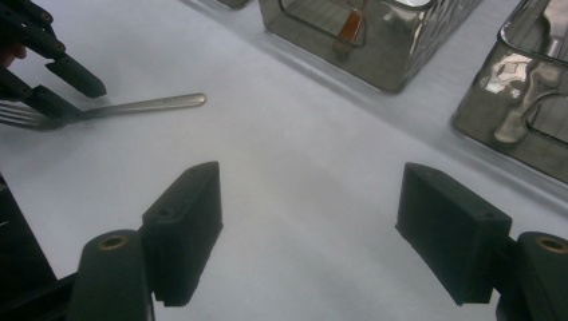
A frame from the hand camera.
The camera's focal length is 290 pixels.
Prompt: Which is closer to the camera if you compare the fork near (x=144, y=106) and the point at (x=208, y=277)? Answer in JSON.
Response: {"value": "point at (x=208, y=277)"}

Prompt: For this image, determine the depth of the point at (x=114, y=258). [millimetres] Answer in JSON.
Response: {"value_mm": 58}

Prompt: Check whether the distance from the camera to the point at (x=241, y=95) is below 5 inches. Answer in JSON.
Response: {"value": false}

